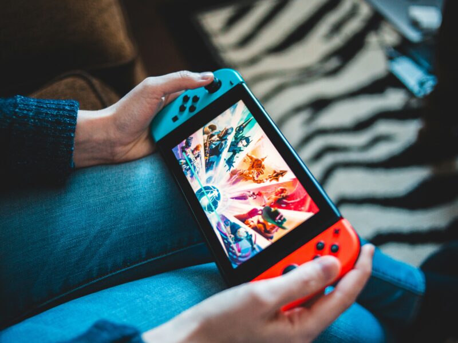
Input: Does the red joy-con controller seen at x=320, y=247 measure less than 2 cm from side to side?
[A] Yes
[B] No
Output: B
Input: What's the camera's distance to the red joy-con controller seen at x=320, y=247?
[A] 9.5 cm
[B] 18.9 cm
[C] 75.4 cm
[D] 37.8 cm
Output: D
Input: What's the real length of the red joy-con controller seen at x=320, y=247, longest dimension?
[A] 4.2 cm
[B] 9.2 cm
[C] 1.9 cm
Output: B
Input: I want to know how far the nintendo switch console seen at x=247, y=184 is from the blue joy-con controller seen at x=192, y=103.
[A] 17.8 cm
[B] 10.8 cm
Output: B
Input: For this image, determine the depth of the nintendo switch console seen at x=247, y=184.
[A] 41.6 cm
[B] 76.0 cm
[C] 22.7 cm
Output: A
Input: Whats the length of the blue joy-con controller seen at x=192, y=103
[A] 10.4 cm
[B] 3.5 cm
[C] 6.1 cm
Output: A
